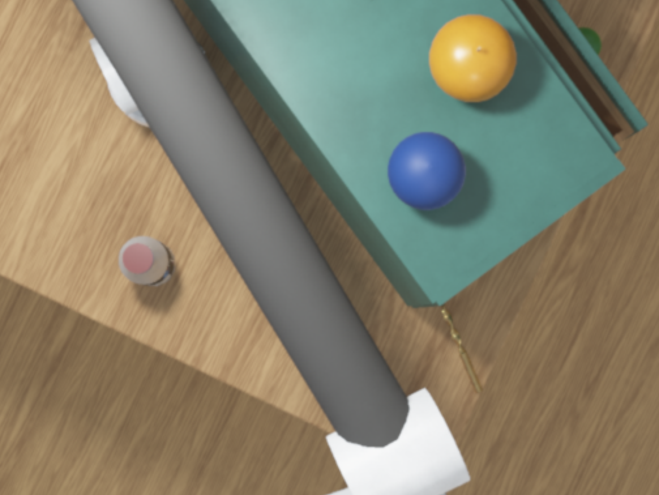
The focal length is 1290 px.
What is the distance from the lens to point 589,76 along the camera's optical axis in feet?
4.15

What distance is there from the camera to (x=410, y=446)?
1021mm

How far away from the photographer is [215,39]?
138.5cm

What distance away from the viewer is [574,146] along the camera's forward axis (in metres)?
1.14

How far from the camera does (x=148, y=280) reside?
1.31 metres

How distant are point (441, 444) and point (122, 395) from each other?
53.44 inches

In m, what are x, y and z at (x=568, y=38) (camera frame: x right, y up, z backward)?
(0.233, 0.203, -1.260)

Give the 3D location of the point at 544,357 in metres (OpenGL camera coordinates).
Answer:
(0.386, -0.197, -2.313)

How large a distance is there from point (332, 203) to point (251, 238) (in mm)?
443

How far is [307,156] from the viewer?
4.286 feet

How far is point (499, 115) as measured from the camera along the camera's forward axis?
1.14 m

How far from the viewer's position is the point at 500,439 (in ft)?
7.56

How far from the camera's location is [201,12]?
132.0 cm

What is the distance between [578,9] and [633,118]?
0.23 m

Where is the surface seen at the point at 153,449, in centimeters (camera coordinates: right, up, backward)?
(-31.2, -35.8, -229.2)

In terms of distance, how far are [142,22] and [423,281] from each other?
34.7cm

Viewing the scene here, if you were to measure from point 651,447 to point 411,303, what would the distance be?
3.700ft
